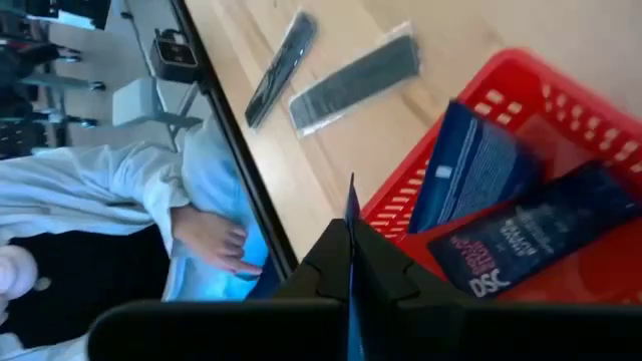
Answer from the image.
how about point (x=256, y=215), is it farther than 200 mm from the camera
yes

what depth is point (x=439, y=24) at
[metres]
0.206 m

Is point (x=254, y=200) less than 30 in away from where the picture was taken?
yes

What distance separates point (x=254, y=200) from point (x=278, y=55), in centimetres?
15.0 cm

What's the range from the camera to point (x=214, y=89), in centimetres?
40.1 cm

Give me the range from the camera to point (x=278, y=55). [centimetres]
31.7 cm

